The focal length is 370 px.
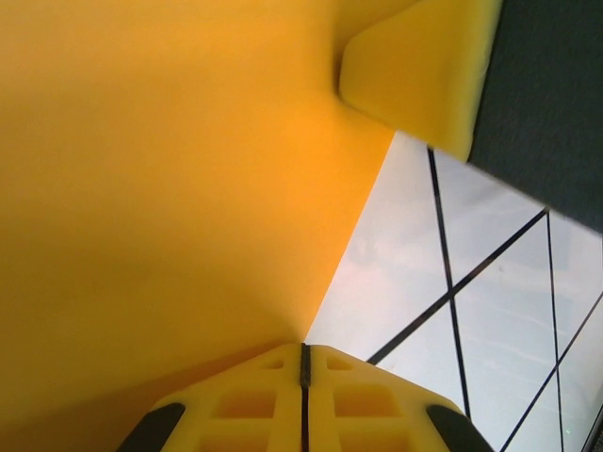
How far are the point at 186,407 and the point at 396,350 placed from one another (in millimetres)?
79

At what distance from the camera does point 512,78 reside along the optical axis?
0.066m

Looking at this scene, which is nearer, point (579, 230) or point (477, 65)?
point (477, 65)

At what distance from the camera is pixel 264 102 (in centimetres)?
8.4

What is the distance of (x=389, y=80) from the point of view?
82 millimetres

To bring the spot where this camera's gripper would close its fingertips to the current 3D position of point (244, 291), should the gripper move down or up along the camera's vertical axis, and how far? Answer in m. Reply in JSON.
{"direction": "up", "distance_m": 0.020}

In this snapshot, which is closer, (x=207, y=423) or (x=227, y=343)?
(x=207, y=423)

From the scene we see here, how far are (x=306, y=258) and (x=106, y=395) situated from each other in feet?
0.169

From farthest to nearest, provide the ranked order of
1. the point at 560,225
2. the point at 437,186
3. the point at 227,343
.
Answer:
the point at 560,225 → the point at 437,186 → the point at 227,343

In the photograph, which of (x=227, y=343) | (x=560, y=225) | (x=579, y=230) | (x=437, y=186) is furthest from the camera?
(x=579, y=230)

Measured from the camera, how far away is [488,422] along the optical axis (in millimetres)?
171

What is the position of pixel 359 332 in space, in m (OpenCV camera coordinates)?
(0.018, 0.031, 0.110)

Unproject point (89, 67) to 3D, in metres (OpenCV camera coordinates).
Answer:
(-0.035, -0.027, 0.062)

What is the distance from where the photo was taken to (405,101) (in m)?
0.079

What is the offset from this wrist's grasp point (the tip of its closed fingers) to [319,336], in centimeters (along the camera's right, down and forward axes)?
(0.4, -0.5, 0.7)

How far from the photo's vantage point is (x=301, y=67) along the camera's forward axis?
0.293ft

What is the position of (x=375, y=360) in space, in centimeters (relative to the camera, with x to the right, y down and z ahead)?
(2.4, 4.1, 11.6)

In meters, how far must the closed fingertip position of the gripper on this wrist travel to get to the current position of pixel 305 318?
0.011

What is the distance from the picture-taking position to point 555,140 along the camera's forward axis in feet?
0.218

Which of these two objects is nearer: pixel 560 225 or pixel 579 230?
pixel 560 225

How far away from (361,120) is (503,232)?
101mm

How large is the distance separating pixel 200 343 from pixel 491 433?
163mm

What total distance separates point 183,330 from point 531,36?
0.084m

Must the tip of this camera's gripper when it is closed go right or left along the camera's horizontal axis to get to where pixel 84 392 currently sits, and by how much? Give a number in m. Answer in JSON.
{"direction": "left", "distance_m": 0.040}

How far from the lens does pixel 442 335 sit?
0.139 m

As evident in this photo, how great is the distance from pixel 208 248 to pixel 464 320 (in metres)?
0.116

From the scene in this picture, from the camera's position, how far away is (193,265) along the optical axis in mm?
76
